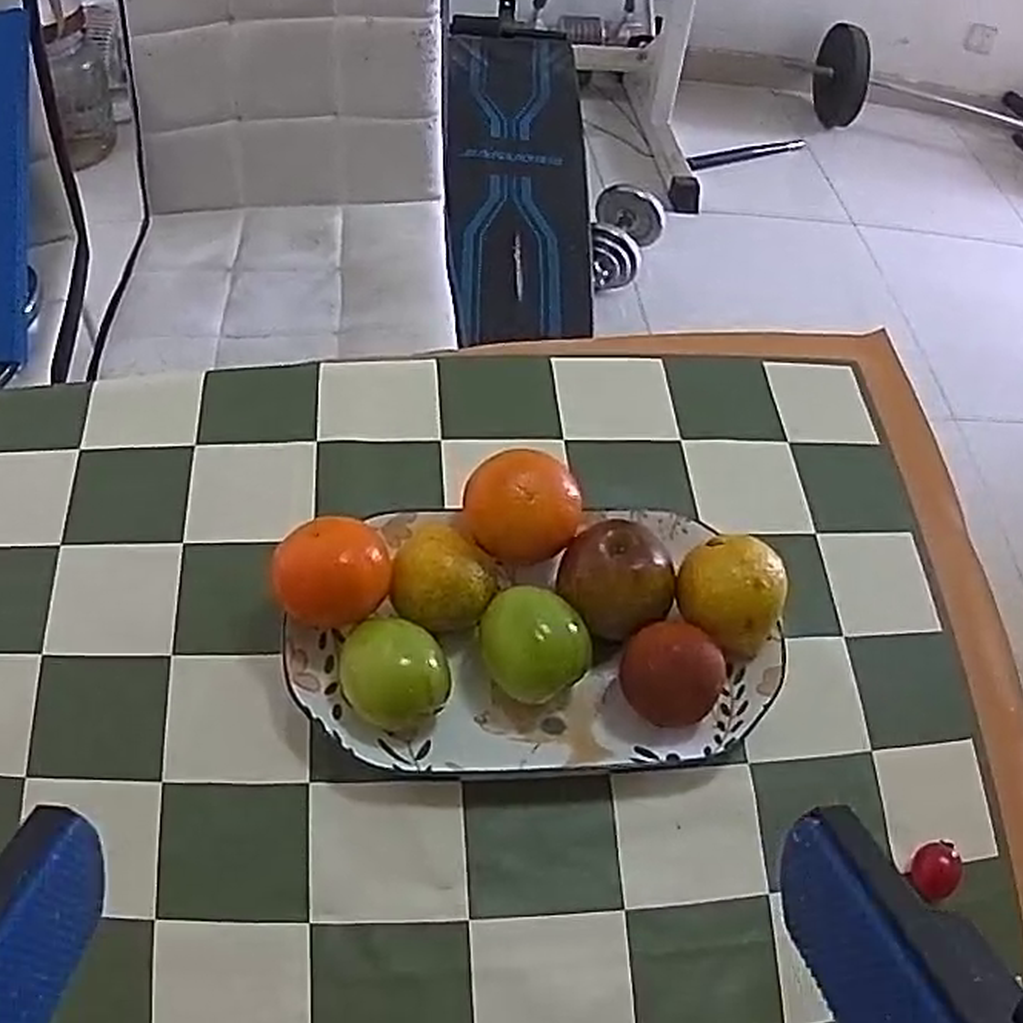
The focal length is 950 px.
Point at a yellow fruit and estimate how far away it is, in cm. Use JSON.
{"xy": [733, 585], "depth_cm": 47.0}
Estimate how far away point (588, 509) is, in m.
0.545
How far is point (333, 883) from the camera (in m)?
0.451
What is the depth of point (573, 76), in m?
1.779
